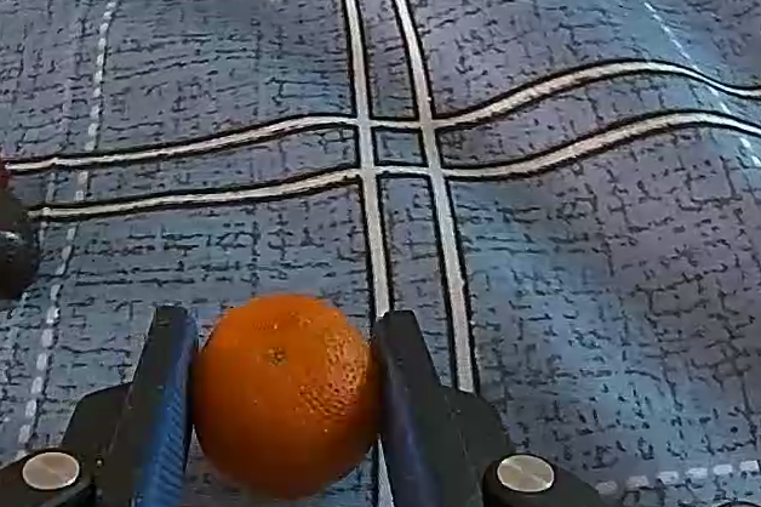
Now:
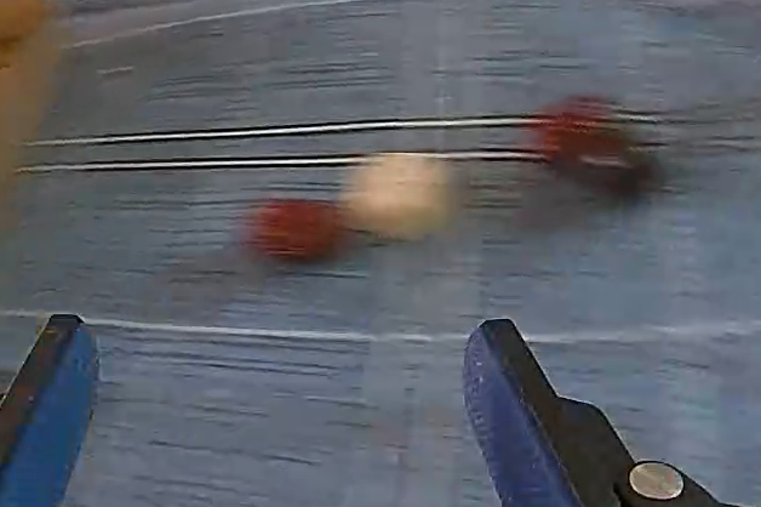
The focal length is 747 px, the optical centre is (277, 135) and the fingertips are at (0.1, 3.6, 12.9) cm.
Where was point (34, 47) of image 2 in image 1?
out of view
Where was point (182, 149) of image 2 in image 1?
out of view
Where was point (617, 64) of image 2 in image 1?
[60, 84]
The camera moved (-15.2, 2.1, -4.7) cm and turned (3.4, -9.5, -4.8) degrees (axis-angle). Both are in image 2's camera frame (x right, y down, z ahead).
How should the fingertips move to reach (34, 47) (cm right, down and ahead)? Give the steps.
Same point in image 1: out of view, so can't triangulate
Estimated depth ≈ 30.7 cm
Right of the camera ≈ -10.4 cm
Down from the camera ≈ -3.8 cm
From the fingertips = (right, down, depth) − fingertips = (-10.4, -3.8, 30.7) − (0.1, 3.6, 12.9) = (-10.5, -7.4, 17.8) cm
Would the fingertips close on that exact spot? no
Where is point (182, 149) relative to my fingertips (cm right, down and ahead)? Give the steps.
Same point in image 1: out of view, so can't triangulate
Estimated depth ≈ 28.9 cm
Right of the camera = (x − centre x) × depth / focal length = (182 − 277) × 28.9 / 747 = -3.7 cm
Down from the camera = (y − centre y) × depth / focal length = (149 − 135) × 28.9 / 747 = 0.5 cm
From the fingertips = (right, down, depth) − fingertips = (-3.7, 0.5, 28.9) − (0.1, 3.6, 12.9) = (-3.8, -3.1, 16.0) cm
Would the fingertips close on that exact spot? no
